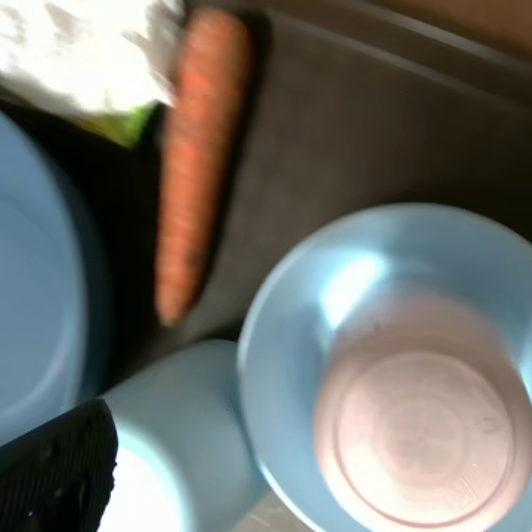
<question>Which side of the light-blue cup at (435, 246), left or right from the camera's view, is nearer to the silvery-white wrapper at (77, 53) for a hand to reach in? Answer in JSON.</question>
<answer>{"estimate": "left"}</answer>
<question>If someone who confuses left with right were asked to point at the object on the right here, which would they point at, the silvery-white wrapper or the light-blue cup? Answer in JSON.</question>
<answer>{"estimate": "the silvery-white wrapper"}</answer>
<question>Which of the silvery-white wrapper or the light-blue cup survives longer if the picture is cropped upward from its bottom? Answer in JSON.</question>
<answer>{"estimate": "the silvery-white wrapper"}</answer>
